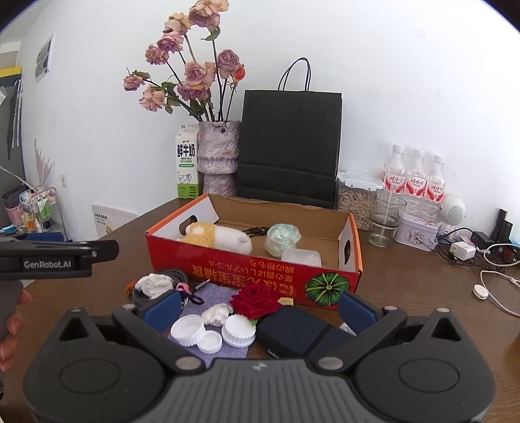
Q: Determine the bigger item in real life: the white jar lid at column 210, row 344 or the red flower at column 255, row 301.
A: red flower
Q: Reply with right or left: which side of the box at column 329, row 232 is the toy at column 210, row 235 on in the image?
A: left
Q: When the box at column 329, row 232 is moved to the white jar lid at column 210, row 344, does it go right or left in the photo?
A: left
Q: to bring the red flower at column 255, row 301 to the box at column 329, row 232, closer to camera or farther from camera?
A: farther
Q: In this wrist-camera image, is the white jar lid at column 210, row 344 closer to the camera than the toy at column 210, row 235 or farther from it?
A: closer
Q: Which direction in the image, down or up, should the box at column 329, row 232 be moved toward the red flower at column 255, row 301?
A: down
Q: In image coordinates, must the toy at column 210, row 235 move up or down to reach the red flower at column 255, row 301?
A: down
